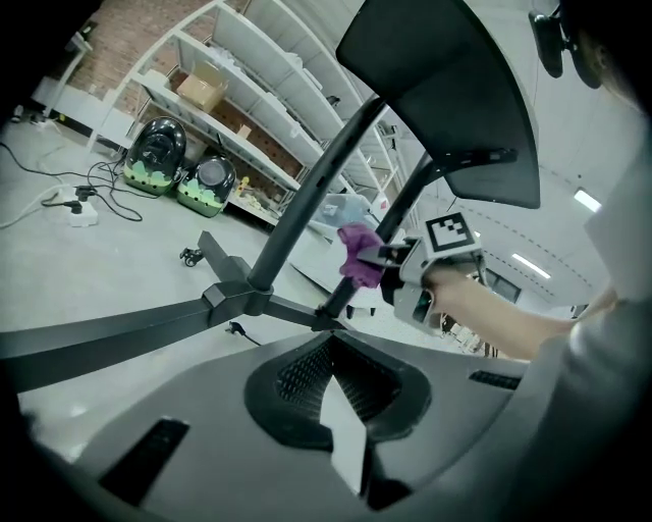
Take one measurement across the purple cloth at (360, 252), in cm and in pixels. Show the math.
Actual size ≈ 12.0 cm
Opposite edges: (360, 223), (360, 286)
Apparent size = 286 - 223 = 63 px
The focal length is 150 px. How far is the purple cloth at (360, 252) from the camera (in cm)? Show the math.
Distance = focal length · actual size / apparent size = 150 · 12.0 / 63 = 28.6 cm
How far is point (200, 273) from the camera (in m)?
0.395
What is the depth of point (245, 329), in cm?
33.1
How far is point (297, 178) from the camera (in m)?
2.013
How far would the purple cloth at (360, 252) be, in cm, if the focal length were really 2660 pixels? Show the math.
Distance = focal length · actual size / apparent size = 2660 · 12.0 / 63 = 506.7 cm
